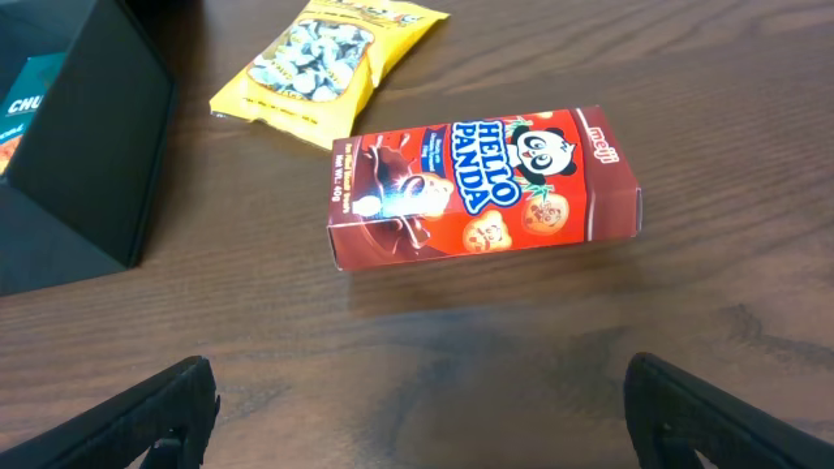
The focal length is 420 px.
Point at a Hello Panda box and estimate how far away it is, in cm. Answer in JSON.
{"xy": [508, 183], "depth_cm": 19.1}
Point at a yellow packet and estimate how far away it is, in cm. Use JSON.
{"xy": [302, 89], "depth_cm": 27.9}
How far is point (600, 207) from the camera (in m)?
0.186
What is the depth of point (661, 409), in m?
0.081
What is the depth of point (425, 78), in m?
0.303
